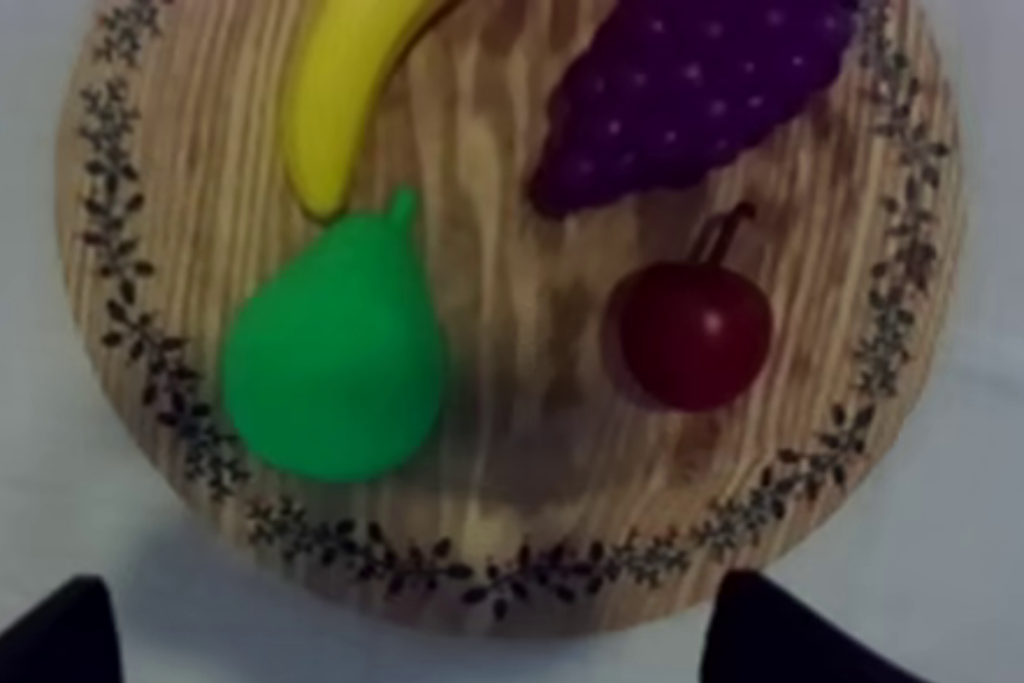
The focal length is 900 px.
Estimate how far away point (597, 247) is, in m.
0.301
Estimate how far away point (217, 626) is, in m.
0.346
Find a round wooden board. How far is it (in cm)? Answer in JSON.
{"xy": [583, 502], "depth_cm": 31.6}
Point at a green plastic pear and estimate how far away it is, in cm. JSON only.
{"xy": [333, 349], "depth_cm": 25.8}
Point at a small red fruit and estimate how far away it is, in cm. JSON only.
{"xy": [697, 317], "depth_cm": 25.9}
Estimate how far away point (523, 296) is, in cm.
30.7
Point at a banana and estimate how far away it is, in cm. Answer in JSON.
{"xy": [323, 140], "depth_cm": 27.2}
